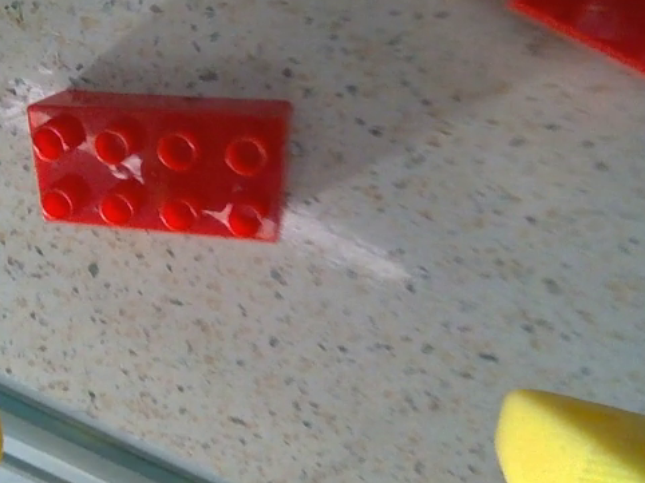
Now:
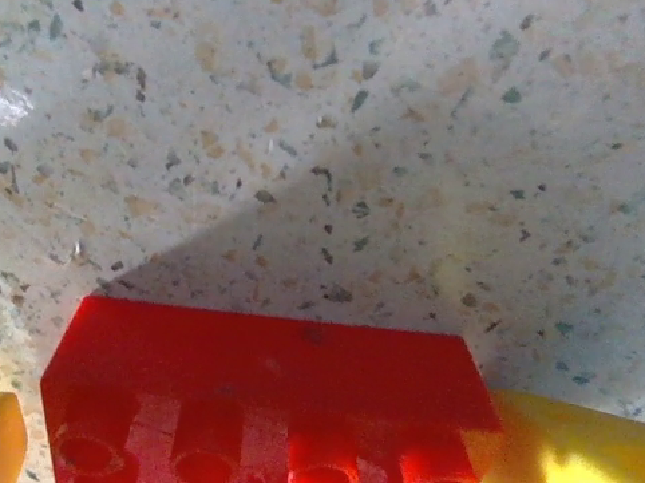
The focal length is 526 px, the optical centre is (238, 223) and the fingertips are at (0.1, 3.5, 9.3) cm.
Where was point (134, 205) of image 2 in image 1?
[85, 22]
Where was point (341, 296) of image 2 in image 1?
[209, 76]
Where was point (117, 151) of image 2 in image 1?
out of view
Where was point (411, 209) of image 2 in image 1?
[238, 8]
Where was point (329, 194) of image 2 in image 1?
[190, 3]
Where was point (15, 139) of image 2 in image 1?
out of view
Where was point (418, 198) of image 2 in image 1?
[240, 0]
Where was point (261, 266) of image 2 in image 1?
[160, 58]
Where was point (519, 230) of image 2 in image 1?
[304, 17]
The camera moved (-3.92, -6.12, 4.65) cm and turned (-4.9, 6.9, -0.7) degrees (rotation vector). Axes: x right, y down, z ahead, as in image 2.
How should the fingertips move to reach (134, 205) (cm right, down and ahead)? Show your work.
Same point in image 1: (85, 22)
Lens distortion: small
Without the rotation = (85, 22) rotated by (4.9, -6.9, 0.7) degrees = (9, -44)
Parallax in y = -44 - 205 = -249 px
Pixels from centre = -44 - 223 = -267 px
Depth = (focal length * move down - pixels from centre * move ahead) / parallax = (526 * (-6.12) - (-267) * 4.65) / (-249) = (-3219.12 - (-1241.55)) / (-249) = -1977.57 / (-249) = 7.9 cm
Right of the camera = (x - centre x) * depth / focal length = (134 - 238) * 7.9 / 526 = -1.6 cm
Down from the camera = (y - centre y) * depth / focal length = (205 - 223) * 7.9 / 526 = -0.3 cm
Offset = (right, down, depth) - fingertips = (-1.6, -0.3, 7.9) - (0.1, 3.5, 9.3) = (-1.7, -3.8, -1.4) cm
Between the fingers? no
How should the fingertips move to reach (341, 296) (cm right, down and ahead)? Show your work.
Same point in image 1: (209, 76)
Lens distortion: small
Without the rotation = (209, 76) rotated by (4.9, -6.9, 0.7) degrees = (145, 23)
Parallax in y = 23 - 296 = -273 px
Pixels from centre = 23 - 223 = -200 px
Depth = (focal length * move down - pixels from centre * move ahead) / parallax = (526 * (-6.12) - (-200) * 4.65) / (-273) = (-3219.12 - (-930)) / (-273) = -2289.12 / (-273) = 8.4 cm
Right of the camera = (x - centre x) * depth / focal length = (341 - 238) * 8.4 / 526 = 1.6 cm
Down from the camera = (y - centre y) * depth / focal length = (296 - 223) * 8.4 / 526 = 1.2 cm
Offset = (right, down, depth) - fingertips = (1.6, 1.2, 8.4) - (0.1, 3.5, 9.3) = (1.5, -2.3, -0.9) cm
Between the fingers? no
